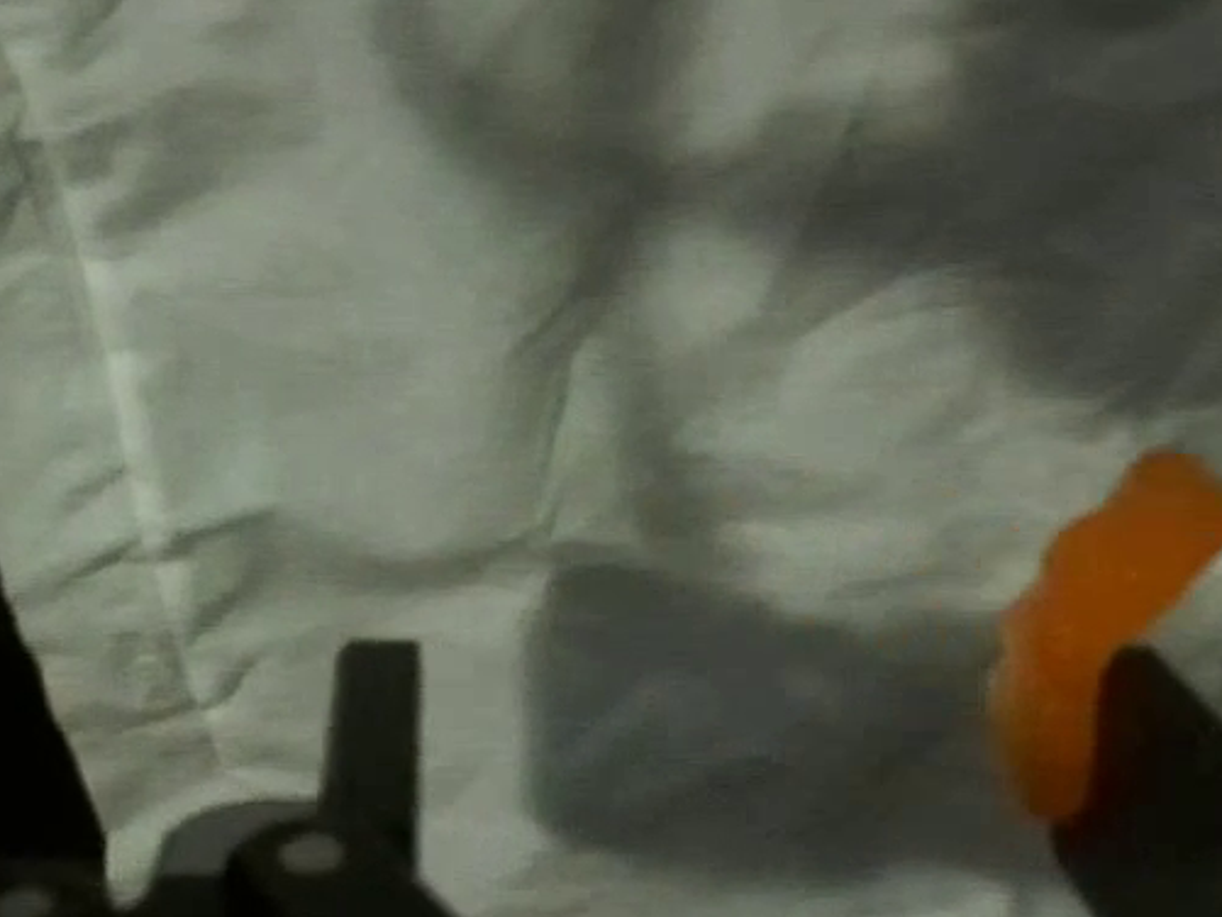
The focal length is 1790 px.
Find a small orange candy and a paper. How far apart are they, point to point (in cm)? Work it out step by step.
Small orange candy: pixel (1137, 547), depth ≈ 19.2 cm
Paper: pixel (650, 120), depth ≈ 17.5 cm
Difference across the image ≈ 6.9 cm
Depth difference = 19.2 − 17.5 = 1.7 cm
Straight-line distance = √(difference across the image² + depth difference²) = √(6.9² + 1.7²) = 7.1 cm
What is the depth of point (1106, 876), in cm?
15.6
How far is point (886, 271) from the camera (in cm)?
18.3
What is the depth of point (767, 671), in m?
0.212
